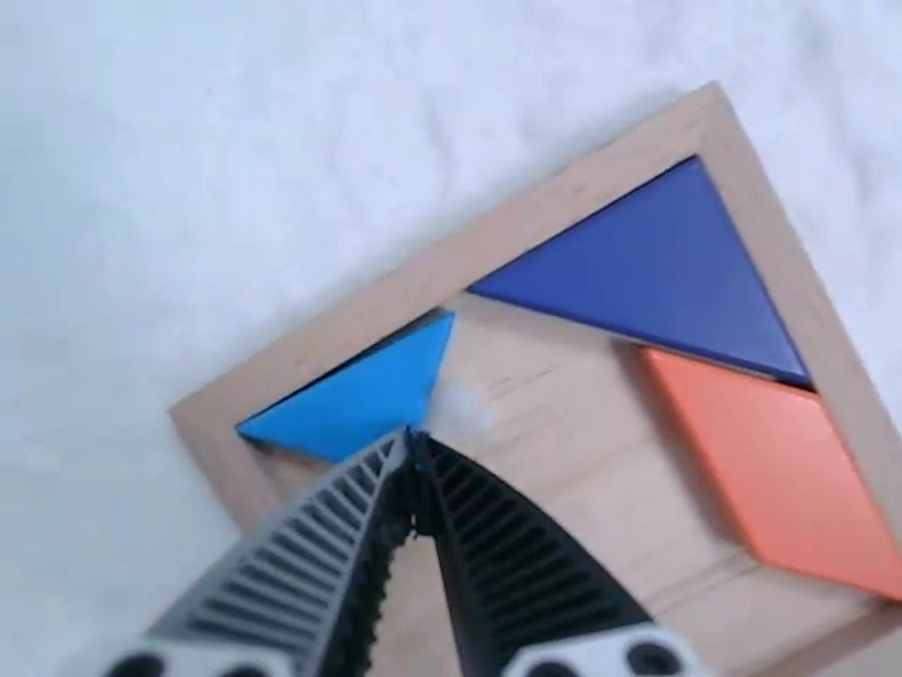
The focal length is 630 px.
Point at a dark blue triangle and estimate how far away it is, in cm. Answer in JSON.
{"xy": [649, 275], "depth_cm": 11.4}
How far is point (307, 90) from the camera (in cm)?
12.1
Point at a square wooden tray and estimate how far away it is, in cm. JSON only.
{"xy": [564, 196], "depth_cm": 11.4}
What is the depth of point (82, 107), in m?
0.12
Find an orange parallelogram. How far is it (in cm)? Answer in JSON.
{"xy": [777, 474], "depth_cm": 11.9}
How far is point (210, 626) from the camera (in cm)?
8.2
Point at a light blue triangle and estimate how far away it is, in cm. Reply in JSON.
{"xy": [361, 398], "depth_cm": 11.9}
